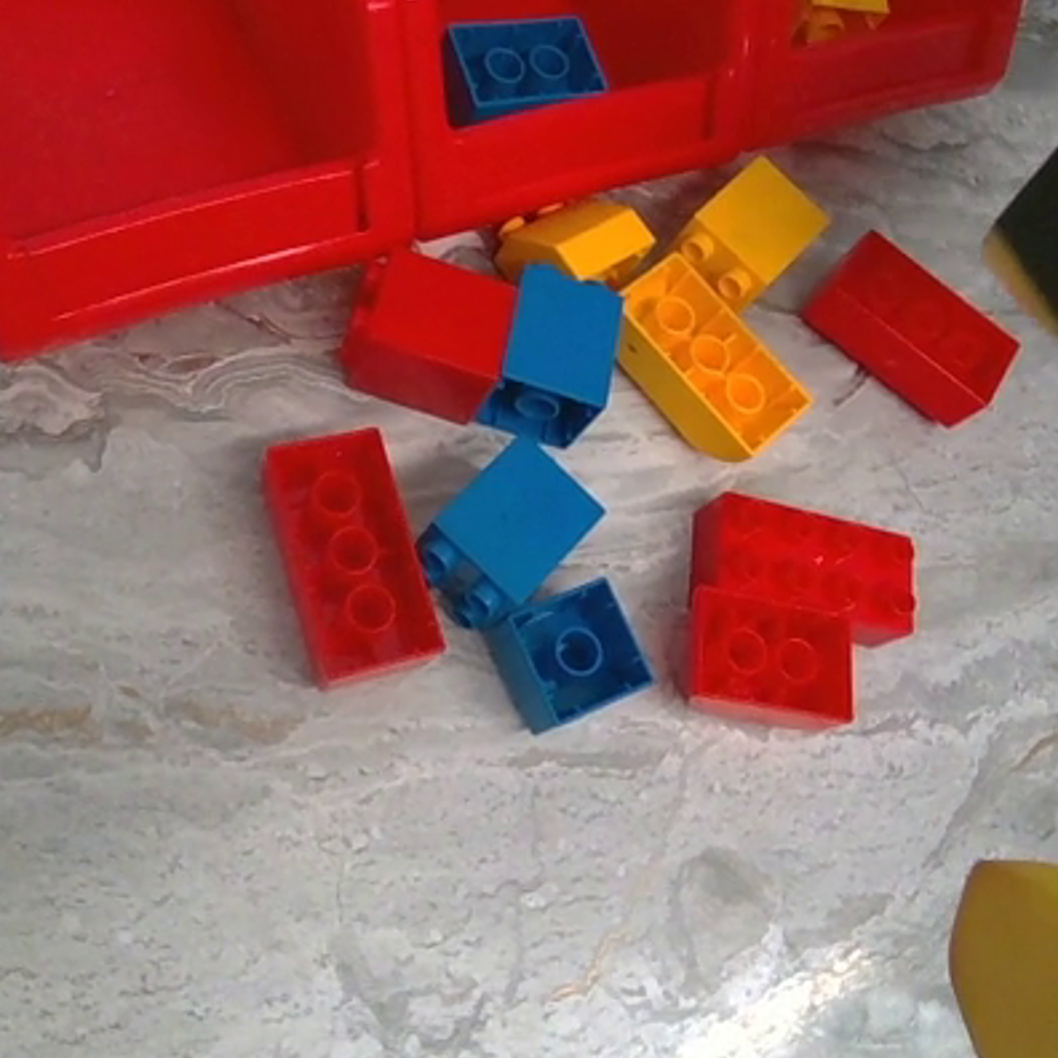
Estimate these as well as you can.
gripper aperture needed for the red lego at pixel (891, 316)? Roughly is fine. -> Side to side, the width of the red lego at pixel (891, 316) is about 4cm.
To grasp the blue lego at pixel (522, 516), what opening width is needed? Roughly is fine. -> From the image, the width of the blue lego at pixel (522, 516) is estimated at 3cm.
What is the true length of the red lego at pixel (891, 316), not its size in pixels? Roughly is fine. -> Measured end to end, the red lego at pixel (891, 316) is approximately 6cm.
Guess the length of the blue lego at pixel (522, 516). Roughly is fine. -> The estimate for the length of the blue lego at pixel (522, 516) is 5cm.
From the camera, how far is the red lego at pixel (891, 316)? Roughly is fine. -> The red lego at pixel (891, 316) appears at a camera distance of 34cm.
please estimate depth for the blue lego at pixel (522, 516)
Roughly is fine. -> The estimated depth of the blue lego at pixel (522, 516) from the camera is 28cm.
